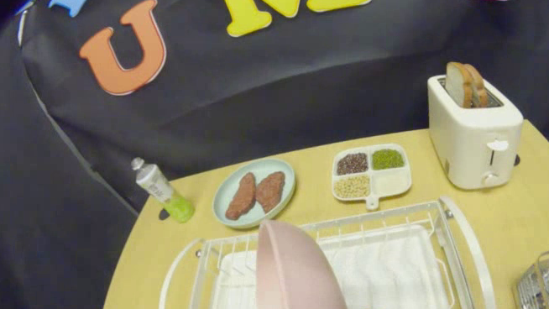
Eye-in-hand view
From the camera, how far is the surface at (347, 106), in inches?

Looks like 26.3 inches.

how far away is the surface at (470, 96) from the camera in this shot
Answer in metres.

Approximately 0.352 metres.

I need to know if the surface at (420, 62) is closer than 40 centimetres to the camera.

No.

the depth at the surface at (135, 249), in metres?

It's 0.668 metres away.

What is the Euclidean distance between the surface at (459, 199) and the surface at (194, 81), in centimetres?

Just about 68.2 centimetres.

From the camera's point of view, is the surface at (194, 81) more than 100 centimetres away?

No.

